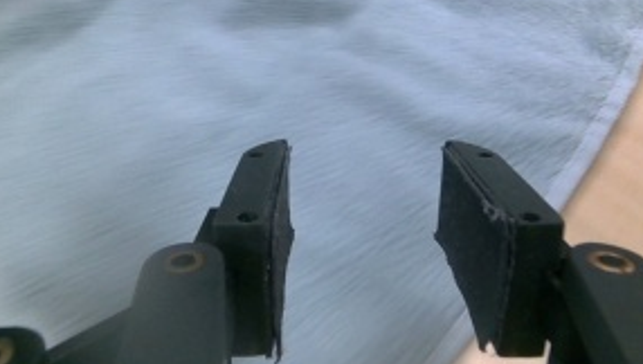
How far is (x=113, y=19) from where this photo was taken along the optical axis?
0.284 metres

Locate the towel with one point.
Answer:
(297, 39)

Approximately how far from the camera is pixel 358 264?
0.566 feet

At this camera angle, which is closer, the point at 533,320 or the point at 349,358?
the point at 533,320

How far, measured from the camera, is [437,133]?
0.198 metres

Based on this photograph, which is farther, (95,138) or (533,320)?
(95,138)

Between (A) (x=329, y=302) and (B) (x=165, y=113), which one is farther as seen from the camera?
(B) (x=165, y=113)

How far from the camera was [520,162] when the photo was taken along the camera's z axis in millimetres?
184

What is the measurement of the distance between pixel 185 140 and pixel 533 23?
0.556ft

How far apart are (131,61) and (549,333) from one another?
0.244 meters

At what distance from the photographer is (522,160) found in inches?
7.26

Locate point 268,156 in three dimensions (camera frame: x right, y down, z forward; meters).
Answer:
(-0.011, -0.005, 0.098)

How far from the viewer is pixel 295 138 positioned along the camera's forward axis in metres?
0.207

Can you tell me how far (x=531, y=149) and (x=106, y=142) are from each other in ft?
0.606

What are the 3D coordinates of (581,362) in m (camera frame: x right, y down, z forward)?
(0.034, 0.023, 0.065)

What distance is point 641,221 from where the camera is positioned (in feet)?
0.538

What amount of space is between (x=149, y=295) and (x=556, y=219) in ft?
0.186

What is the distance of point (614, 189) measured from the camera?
17.2 centimetres
